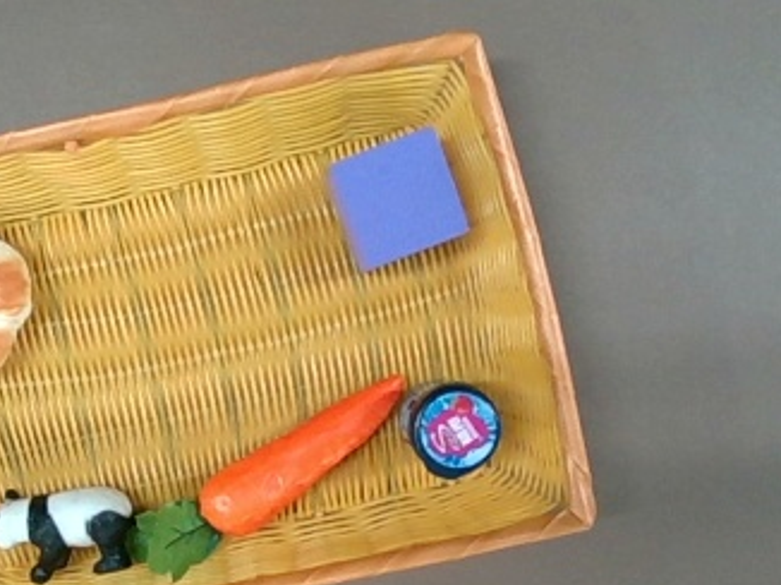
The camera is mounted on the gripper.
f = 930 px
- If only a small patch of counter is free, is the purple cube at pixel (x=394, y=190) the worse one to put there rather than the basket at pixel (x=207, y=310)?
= no
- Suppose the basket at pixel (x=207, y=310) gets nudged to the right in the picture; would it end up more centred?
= yes
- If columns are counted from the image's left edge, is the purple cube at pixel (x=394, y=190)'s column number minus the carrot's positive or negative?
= positive
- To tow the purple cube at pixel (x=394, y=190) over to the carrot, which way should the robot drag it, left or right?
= left
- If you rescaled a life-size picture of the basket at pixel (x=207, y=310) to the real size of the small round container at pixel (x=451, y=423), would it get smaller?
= yes
